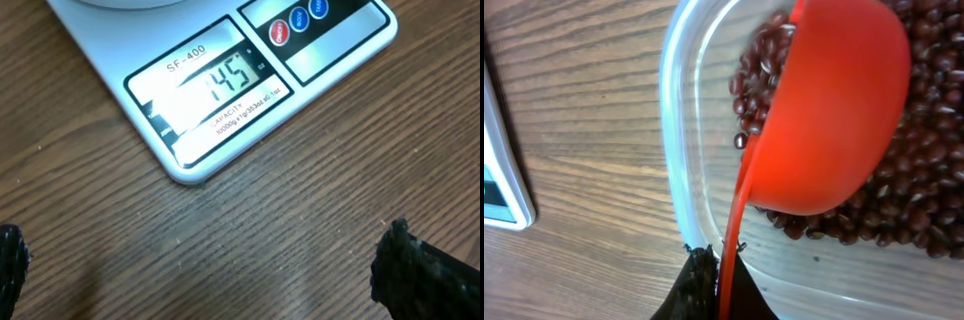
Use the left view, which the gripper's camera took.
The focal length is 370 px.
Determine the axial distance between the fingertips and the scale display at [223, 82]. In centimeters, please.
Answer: About 10.3 cm, forward only.
